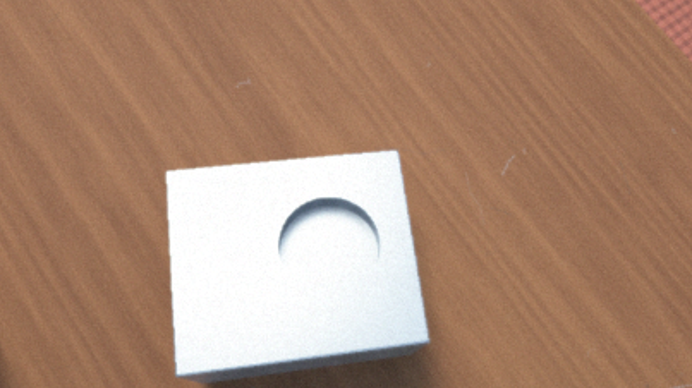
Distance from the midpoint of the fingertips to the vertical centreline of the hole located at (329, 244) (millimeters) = 51
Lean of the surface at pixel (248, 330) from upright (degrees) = 90
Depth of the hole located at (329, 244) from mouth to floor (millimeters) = 7
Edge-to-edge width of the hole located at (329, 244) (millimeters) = 26
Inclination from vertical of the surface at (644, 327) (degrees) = 90
